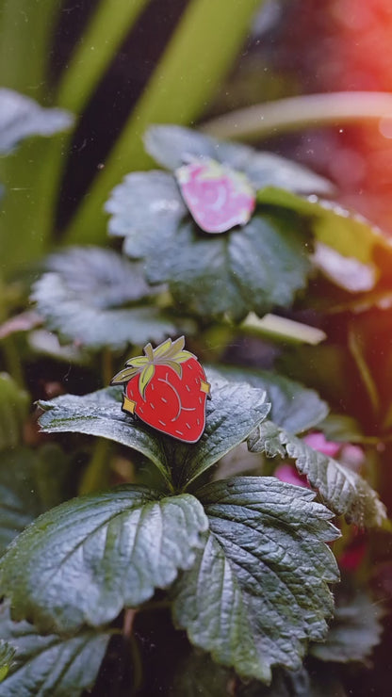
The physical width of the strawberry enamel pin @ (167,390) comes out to 1.2 inches.
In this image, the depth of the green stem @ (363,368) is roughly 14.7 inches.
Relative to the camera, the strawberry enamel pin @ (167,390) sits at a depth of 11.3 inches.
